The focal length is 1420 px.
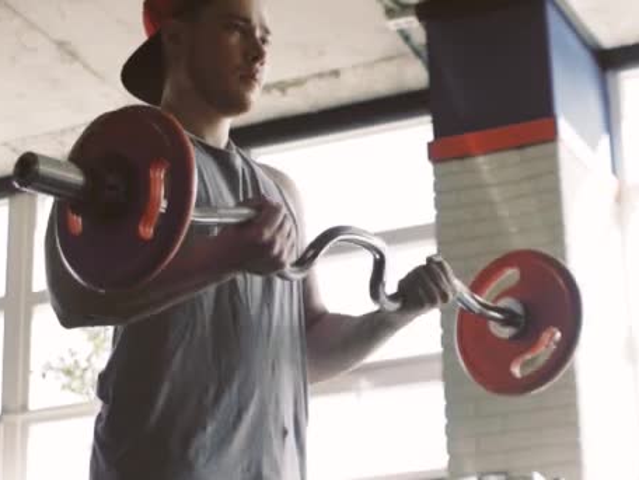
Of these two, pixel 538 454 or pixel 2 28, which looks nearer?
pixel 538 454

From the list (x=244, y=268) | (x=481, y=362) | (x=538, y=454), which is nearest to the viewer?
(x=244, y=268)

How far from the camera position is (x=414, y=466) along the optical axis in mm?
6286

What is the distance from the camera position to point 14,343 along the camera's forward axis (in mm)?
7544

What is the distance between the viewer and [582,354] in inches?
210

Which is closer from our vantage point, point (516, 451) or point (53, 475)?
point (516, 451)

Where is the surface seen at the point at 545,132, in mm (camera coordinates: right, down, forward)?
(873, -414, 5519)

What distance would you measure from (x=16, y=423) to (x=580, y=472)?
11.1 ft

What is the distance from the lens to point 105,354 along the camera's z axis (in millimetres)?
7428

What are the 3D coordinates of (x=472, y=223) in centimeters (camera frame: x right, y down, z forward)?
(59, -6, 553)

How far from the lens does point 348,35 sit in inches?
251

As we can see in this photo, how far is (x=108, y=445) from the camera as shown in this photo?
6.11 ft

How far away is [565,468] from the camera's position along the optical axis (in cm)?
516

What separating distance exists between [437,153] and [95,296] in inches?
158

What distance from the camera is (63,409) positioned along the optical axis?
7275 mm

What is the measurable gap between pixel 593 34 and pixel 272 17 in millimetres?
1408

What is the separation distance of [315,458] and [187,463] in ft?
15.6

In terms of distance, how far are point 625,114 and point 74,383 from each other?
3055mm

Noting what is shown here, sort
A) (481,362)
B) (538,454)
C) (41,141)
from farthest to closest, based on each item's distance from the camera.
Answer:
(41,141), (538,454), (481,362)

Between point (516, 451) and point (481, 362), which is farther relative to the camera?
point (516, 451)

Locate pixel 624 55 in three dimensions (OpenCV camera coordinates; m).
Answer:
(1.37, -0.83, 6.45)

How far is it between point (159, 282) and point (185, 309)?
0.72ft

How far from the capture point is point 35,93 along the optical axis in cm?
691
